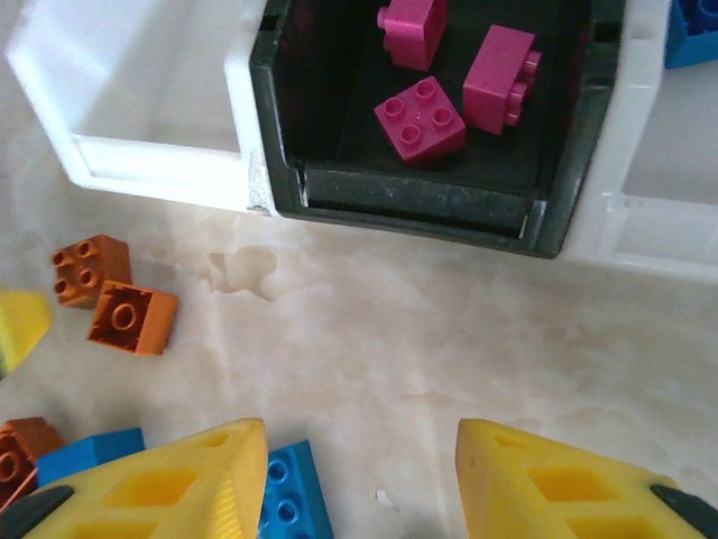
On the screen, to get to the magenta brick at column 499, row 79, which vertical direction does the orange-brown brick at column 98, row 258 need to take?
[a] up
[b] down
=> a
In the wrist camera image, does the magenta brick at column 499, row 79 need to be moved right or left to be at the blue lego at column 95, row 449?
[a] left
[b] right
=> a
From the blue lego at column 95, row 449, is the magenta brick at column 499, row 79 down or up in the frame?
[a] down
[b] up
=> b
Can you tell me if the magenta brick at column 499, row 79 is narrow enough for a gripper that opens to 3 inches?
[a] Yes
[b] No
=> a
